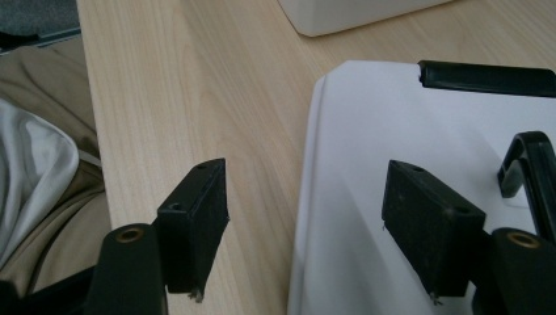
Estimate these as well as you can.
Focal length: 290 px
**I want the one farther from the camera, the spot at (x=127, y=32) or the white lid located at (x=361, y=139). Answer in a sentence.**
That would be the spot at (x=127, y=32).

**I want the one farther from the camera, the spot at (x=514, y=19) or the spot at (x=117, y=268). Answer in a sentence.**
That would be the spot at (x=514, y=19).

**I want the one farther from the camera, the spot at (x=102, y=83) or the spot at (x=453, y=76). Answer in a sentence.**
That would be the spot at (x=102, y=83).

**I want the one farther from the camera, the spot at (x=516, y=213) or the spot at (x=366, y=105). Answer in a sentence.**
That would be the spot at (x=366, y=105).

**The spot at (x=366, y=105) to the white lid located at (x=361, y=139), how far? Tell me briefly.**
2.0cm

